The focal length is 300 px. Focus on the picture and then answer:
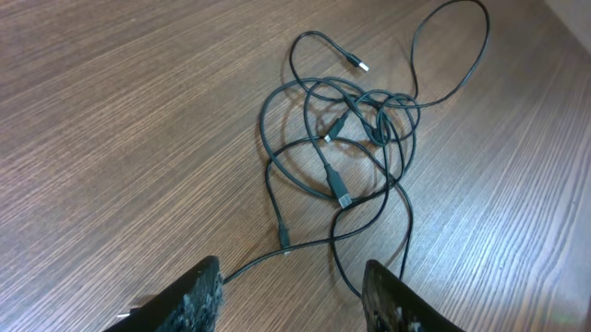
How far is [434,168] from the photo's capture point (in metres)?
0.38

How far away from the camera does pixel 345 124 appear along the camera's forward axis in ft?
1.14

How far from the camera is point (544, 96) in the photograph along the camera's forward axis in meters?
0.53

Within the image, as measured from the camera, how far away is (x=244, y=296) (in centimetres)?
25.4

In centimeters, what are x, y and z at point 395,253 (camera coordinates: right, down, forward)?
(10.7, 9.3, 32.1)

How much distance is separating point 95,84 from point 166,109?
6.1 cm

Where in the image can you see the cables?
(342, 138)

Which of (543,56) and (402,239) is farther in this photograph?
(543,56)

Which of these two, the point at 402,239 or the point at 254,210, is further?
the point at 402,239

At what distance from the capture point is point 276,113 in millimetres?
318

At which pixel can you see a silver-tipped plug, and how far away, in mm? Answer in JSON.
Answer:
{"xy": [343, 197], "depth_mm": 309}

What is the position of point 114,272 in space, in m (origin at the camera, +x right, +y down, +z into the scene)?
(-0.138, 0.081, 0.226)

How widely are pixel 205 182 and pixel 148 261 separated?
7.9cm

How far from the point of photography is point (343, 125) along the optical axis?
337 millimetres

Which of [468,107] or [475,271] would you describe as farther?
[468,107]

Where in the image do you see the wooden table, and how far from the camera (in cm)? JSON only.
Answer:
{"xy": [112, 121], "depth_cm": 25.7}

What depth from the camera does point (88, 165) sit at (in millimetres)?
240

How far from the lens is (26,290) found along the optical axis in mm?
205

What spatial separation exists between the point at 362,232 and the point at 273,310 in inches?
4.65

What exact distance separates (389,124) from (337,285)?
201 millimetres
